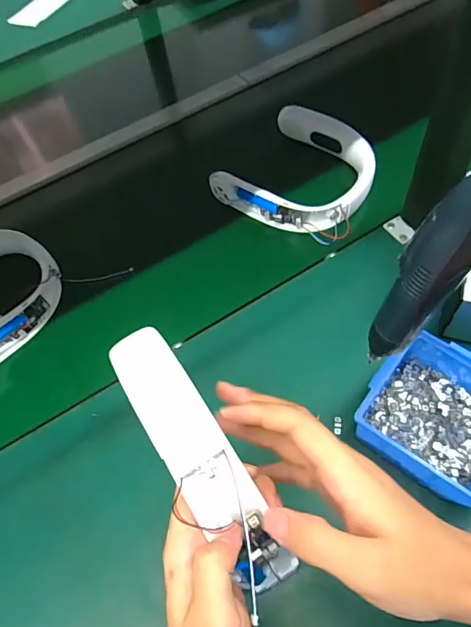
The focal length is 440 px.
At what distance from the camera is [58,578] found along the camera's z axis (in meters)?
0.446

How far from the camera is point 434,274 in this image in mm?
261

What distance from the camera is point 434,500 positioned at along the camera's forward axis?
43.6 centimetres

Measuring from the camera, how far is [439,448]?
445 millimetres

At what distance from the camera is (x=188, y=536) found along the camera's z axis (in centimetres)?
28.0

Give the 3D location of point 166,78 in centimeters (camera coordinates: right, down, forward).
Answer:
(-20.0, -68.8, 126.9)

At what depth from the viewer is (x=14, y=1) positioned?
1160 mm

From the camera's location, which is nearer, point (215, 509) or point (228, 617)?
point (228, 617)

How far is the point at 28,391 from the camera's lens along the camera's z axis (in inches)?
24.09

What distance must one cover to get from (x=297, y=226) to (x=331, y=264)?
98 millimetres

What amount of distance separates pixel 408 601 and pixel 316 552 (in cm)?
5.3

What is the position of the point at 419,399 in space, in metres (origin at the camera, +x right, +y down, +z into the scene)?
(0.195, 0.091, 0.476)

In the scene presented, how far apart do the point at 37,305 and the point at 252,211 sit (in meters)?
0.331

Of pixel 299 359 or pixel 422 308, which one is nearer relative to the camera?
pixel 422 308

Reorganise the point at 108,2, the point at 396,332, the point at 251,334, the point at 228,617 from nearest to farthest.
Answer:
the point at 228,617
the point at 396,332
the point at 251,334
the point at 108,2

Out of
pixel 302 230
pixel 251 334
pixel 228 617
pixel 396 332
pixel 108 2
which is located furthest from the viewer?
pixel 108 2

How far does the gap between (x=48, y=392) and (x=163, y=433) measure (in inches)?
15.81

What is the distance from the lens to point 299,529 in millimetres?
259

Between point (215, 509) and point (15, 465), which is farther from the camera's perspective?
point (15, 465)

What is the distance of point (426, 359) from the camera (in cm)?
48.5

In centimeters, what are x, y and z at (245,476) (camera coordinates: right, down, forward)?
(0.7, 10.8, 29.5)

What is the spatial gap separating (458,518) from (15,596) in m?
0.437

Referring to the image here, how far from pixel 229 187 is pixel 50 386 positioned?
15.28 inches
